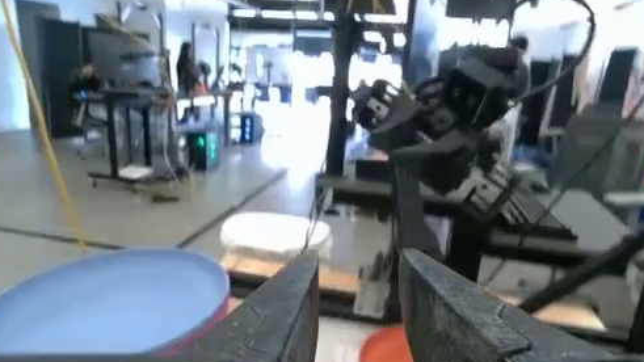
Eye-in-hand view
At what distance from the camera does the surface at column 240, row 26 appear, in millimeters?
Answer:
5069mm
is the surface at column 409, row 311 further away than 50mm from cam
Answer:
Yes
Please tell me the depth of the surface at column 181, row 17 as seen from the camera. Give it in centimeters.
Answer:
509cm
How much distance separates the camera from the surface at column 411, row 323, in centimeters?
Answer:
9cm
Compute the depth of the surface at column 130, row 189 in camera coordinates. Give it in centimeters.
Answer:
378cm
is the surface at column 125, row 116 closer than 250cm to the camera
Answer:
No
